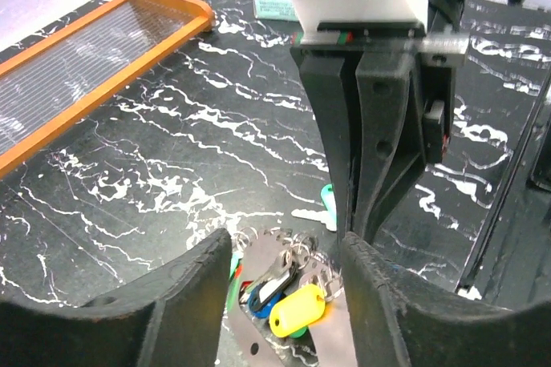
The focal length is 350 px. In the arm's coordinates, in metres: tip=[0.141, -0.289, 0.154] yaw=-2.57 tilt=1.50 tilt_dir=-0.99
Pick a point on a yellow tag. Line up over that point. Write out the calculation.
Yellow tag: pixel (297, 310)
Where the gripper would land: (295, 300)
Error right in the picture ≈ 0.001 m
Error up in the picture ≈ -0.006 m
Picture right, in the arm's axes = (cos(yaw), sin(yaw)) = (cos(-2.57), sin(-2.57)) = (-0.841, -0.541)
Picture up, in the arm's axes = (-sin(yaw), cos(yaw)) = (0.541, -0.841)
Move = error right × picture right + error up × picture up = 0.001 × (-0.841, -0.541) + (-0.006) × (0.541, -0.841) = (-0.004, 0.005) m
Goal = tip + move = (0.141, -0.289) + (-0.004, 0.005) = (0.137, -0.284) m
Length of the move = √((-0.004)² + 0.005²) = 0.006 m
Lined up before the move (within 0.02 m)? 0.006 < 0.02, so yes
